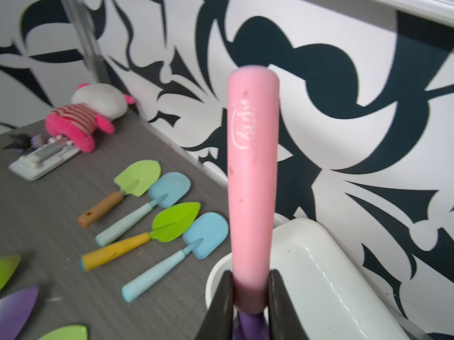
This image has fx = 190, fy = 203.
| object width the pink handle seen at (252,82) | 0.7 inches. |
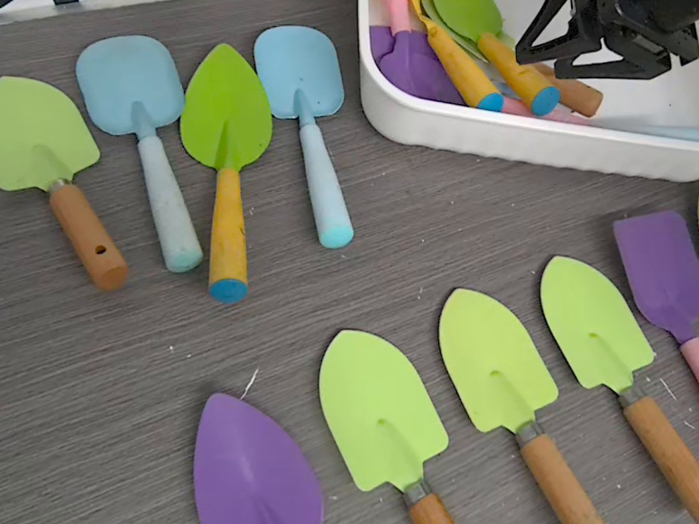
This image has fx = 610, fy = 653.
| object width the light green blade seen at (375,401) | 2.8 inches. |
